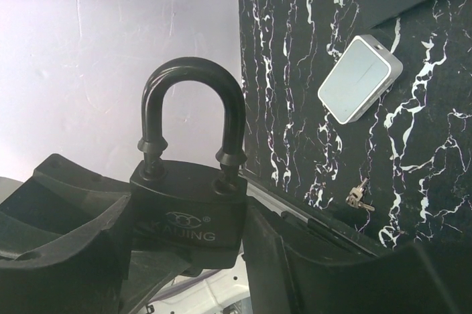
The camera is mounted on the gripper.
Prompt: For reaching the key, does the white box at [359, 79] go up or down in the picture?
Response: Down

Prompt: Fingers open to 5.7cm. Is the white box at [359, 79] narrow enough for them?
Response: No

